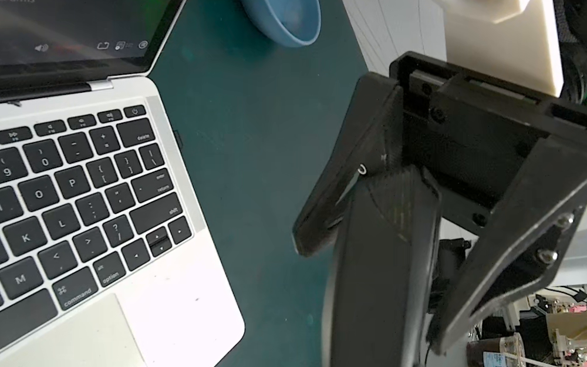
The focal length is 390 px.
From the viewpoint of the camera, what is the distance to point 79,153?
0.914 ft

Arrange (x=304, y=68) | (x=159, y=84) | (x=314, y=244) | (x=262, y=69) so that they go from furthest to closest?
(x=304, y=68)
(x=262, y=69)
(x=159, y=84)
(x=314, y=244)

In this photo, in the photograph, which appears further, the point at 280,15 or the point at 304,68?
the point at 304,68

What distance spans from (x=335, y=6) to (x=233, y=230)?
1.356 ft

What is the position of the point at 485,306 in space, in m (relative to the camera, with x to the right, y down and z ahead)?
(0.075, 0.045, 0.144)

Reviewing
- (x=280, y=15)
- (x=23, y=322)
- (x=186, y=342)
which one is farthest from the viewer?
(x=280, y=15)

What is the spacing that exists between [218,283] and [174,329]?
4.9 cm

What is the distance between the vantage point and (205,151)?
366 millimetres

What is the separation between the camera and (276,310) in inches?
15.89

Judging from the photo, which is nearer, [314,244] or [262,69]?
[314,244]

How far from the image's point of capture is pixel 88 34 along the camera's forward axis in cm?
26.3

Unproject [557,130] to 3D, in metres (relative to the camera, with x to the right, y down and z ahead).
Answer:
(0.098, -0.019, 0.131)

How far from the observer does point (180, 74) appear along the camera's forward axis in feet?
1.18

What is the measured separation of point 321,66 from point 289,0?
9.6 centimetres

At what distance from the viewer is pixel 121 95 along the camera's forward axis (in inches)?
12.13

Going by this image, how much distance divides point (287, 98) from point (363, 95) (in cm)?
31.1

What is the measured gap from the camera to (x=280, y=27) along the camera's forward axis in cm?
42.2

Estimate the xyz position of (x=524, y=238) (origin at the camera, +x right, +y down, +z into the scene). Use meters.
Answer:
(0.079, 0.018, 0.123)

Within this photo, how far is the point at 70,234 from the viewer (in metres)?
0.27

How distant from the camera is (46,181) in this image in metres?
0.26

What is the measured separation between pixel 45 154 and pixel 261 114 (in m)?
0.21

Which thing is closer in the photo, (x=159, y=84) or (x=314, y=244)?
(x=314, y=244)

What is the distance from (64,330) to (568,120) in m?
0.28
